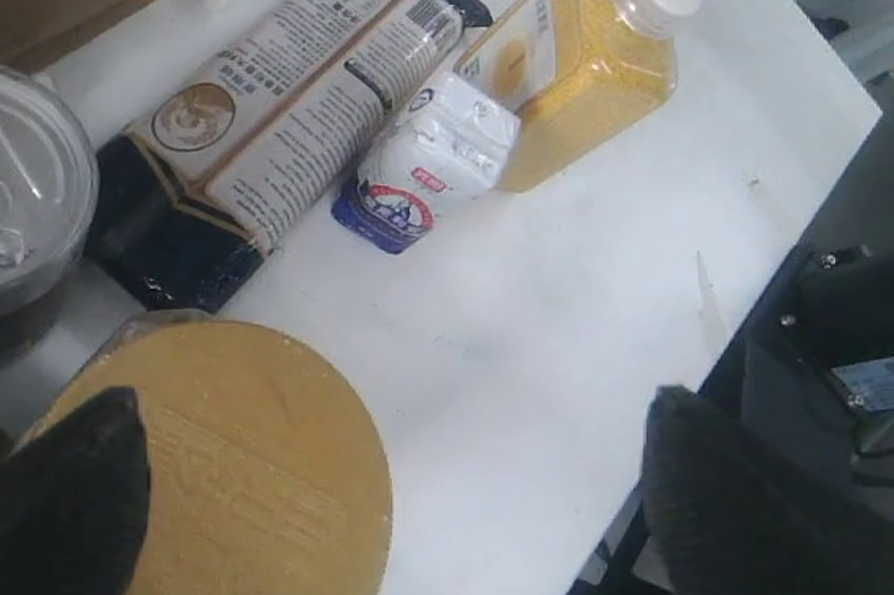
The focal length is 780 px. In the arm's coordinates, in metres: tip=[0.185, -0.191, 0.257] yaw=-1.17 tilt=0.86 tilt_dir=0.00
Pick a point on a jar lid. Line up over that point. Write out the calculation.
Jar lid: at (245, 476)
Going straight down, the gripper lands at: (245, 495)
Error right in the image ~ -0.001 m
Error up in the image ~ 0.004 m
Image right, in the arm's axes = (cos(yaw), sin(yaw)) = (cos(-1.17), sin(-1.17)) = (0.390, -0.921)
Image up, in the arm's axes = (-sin(yaw), cos(yaw)) = (0.921, 0.390)
Move = error right * image right + error up * image up = -0.001 * (0.390, -0.921) + 0.004 * (0.921, 0.390) = (0.003, 0.002) m
New position = tip + move = (0.185, -0.191) + (0.003, 0.002) = (0.188, -0.189) m
Length of the move = sqrt(0.003**2 + 0.002**2) = 0.004 m
Lined up already (within 0.02 m)? 0.004 < 0.02, so yes
